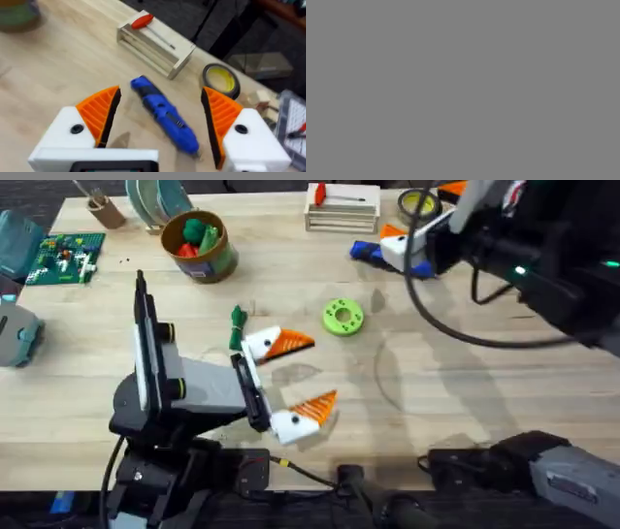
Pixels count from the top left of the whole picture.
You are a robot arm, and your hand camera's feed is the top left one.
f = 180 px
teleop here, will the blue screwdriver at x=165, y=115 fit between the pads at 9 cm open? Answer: Yes
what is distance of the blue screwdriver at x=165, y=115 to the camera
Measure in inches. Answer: 14.4 in
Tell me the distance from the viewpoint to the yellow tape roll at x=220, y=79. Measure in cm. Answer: 50.0 cm
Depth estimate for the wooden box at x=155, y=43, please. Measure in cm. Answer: 44.5 cm
